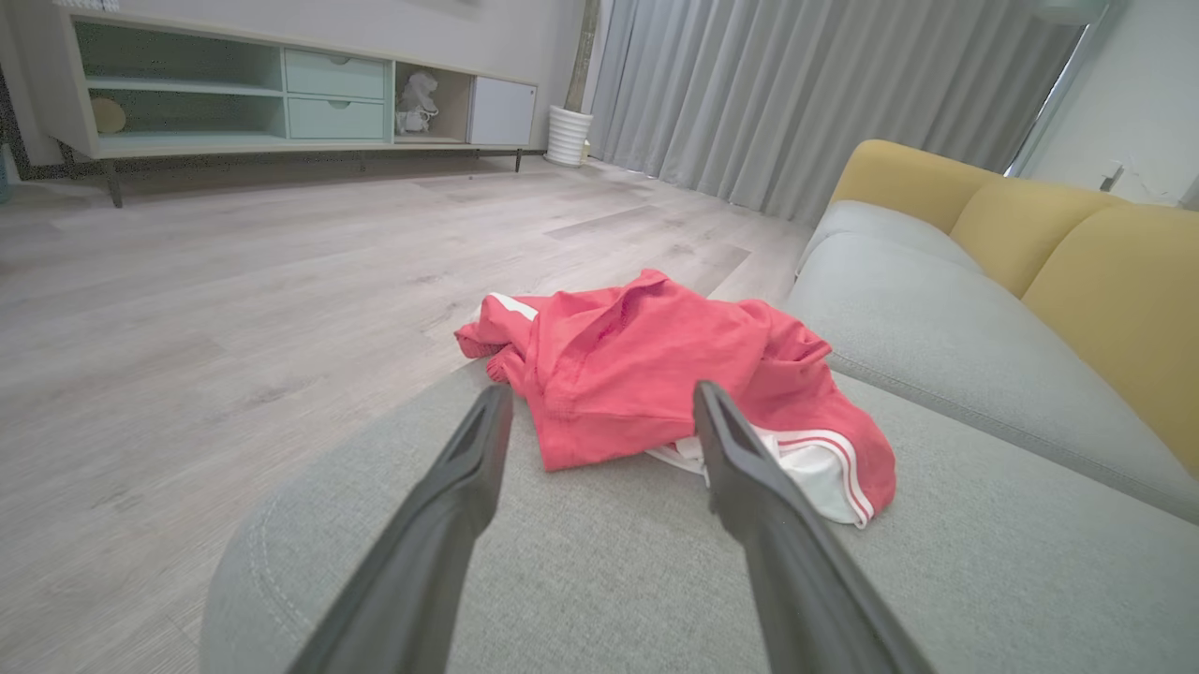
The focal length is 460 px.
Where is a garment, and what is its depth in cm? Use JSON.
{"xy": [605, 352], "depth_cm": 29.5}
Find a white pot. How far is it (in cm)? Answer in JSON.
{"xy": [568, 123], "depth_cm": 320.3}
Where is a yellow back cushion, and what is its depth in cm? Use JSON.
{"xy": [1022, 213], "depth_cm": 154.8}
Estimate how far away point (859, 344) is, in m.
0.645
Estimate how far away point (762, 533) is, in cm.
7.2
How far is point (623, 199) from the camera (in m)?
2.799
